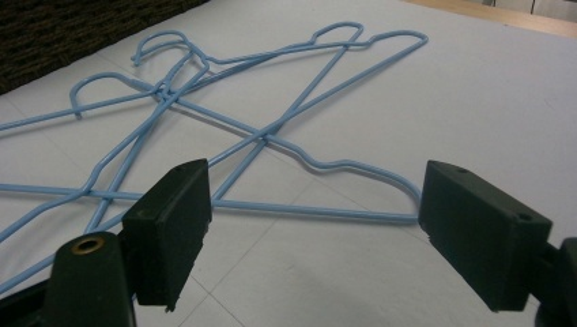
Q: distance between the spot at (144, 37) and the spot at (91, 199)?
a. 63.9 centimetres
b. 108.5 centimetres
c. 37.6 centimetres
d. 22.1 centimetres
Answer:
d
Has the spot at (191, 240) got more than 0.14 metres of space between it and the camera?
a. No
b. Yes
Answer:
a
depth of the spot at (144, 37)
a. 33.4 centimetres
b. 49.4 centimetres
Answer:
a
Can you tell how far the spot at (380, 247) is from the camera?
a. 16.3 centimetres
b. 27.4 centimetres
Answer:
a
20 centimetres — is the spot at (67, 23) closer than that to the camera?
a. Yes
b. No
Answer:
b
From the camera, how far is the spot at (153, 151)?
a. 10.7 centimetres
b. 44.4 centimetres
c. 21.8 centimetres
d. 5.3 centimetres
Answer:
c
